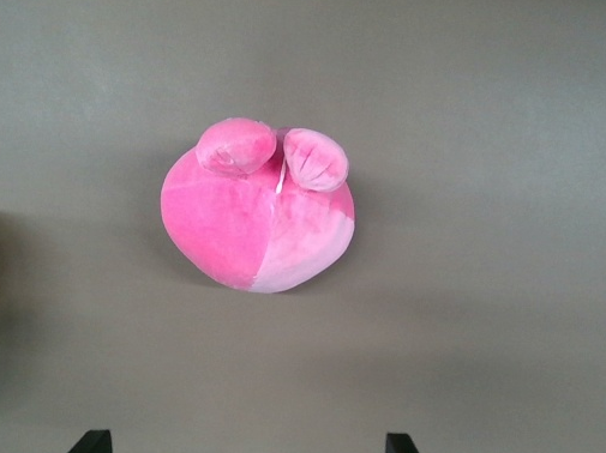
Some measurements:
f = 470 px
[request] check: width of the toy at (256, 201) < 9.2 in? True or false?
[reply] true
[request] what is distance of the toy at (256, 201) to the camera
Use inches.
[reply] 14.7 in
